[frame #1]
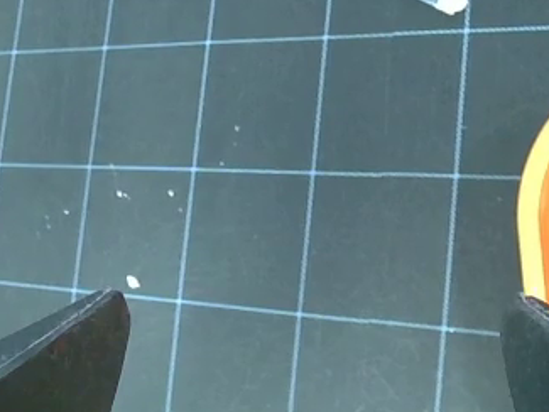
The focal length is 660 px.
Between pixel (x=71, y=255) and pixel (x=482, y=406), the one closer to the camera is pixel (x=482, y=406).
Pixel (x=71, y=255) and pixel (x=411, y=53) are 33.3 cm apart.
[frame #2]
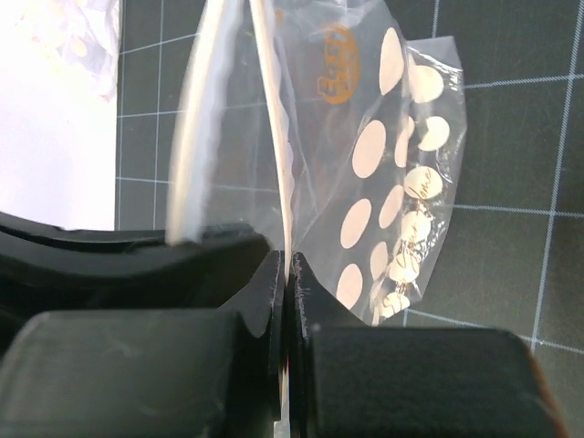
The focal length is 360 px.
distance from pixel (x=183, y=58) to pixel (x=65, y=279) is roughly 51.6 cm
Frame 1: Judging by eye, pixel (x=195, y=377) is 52.3 cm from the camera.
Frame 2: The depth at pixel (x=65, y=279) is 9.2 cm.
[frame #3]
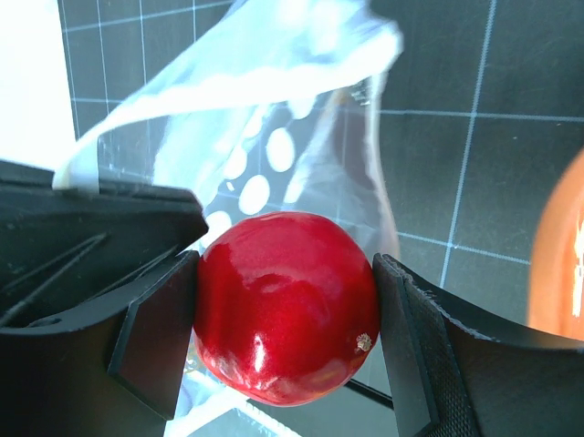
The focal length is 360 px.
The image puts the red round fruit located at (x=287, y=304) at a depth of 11.2 cm.
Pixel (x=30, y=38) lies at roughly 58.9 cm from the camera.
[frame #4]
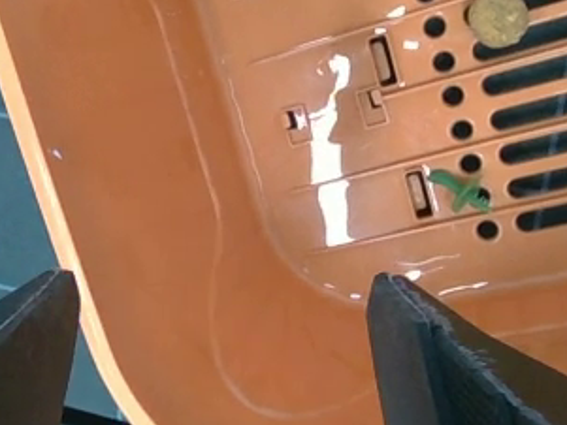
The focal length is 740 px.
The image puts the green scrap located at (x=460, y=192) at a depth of 34.1 cm.
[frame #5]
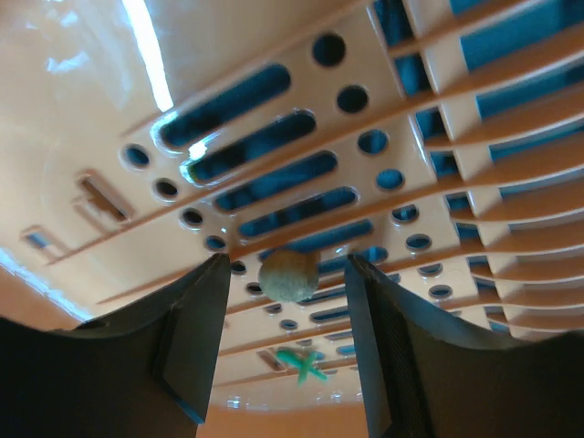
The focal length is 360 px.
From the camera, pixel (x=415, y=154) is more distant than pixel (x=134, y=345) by 5.3 cm.
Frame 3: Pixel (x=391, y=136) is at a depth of 31.5 cm.
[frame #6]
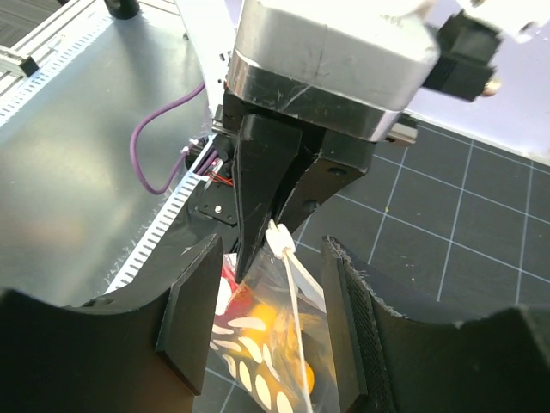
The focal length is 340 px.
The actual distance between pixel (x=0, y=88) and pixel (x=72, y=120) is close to 16.2 cm.
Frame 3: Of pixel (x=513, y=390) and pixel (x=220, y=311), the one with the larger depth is pixel (x=220, y=311).
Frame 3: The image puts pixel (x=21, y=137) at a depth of 60.8 cm.
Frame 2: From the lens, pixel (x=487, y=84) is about 31.1 cm away.
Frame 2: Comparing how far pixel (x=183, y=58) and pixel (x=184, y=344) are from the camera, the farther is pixel (x=183, y=58).
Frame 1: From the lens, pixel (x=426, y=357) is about 45.6 cm away.
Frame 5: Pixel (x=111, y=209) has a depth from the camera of 14.6 cm.
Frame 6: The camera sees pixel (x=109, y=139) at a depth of 57.9 cm.
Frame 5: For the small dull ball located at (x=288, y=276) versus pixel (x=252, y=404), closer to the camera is the small dull ball located at (x=288, y=276).
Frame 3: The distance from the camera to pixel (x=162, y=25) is 44.9 cm.
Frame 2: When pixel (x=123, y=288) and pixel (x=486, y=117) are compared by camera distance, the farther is pixel (x=486, y=117).
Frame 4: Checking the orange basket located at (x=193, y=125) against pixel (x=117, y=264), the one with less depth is pixel (x=117, y=264).
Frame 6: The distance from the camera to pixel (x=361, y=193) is 55.3 cm.
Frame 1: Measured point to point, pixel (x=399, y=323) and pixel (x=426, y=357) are 3.0 cm apart.
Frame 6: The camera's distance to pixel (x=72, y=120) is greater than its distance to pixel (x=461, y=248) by 8.0 cm.
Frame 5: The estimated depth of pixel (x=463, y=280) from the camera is 14.5 cm.
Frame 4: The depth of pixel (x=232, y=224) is 33.7 cm.
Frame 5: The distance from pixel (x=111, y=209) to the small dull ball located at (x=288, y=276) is 7.8 cm.
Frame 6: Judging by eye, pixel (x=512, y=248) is 52.0 cm from the camera.
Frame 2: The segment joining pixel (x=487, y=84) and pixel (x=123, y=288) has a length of 33.3 cm.
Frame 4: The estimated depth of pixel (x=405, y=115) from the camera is 33.9 cm.
